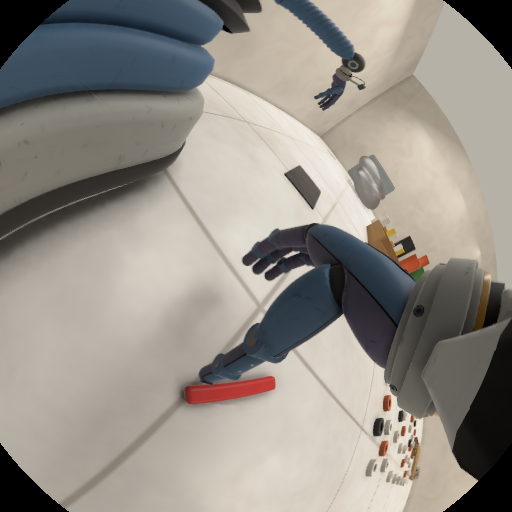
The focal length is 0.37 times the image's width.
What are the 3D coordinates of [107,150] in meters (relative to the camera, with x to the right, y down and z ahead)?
(-0.130, -0.092, 0.113)

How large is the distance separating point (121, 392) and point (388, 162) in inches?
161.69

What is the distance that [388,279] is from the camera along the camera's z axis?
0.202ft

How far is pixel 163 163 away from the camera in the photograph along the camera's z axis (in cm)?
20.3

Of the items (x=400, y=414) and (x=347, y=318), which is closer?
(x=347, y=318)

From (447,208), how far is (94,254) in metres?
4.57

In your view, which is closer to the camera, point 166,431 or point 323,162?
point 166,431

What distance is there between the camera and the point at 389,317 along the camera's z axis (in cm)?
5.3

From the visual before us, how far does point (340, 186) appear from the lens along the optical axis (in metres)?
1.44

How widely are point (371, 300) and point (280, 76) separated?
172.5cm

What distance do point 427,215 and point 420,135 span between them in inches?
61.60

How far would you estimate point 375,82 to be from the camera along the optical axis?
1.60m

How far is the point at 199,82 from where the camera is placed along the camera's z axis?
14.1 centimetres

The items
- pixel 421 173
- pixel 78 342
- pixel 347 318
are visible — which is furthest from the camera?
pixel 421 173

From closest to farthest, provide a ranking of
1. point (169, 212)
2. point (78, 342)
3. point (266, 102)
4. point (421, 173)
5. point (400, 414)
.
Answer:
point (78, 342) → point (169, 212) → point (400, 414) → point (266, 102) → point (421, 173)

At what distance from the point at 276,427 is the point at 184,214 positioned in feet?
1.13

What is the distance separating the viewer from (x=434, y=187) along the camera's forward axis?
2.33 m

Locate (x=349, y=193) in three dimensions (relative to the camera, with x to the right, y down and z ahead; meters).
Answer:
(0.934, -0.624, 1.682)

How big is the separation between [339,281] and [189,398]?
0.596ft

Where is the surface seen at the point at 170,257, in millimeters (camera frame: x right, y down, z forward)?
(-105, 2, 220)

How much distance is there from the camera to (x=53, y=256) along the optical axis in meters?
0.12

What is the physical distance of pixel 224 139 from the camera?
443mm

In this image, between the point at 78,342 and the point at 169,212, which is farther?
the point at 169,212
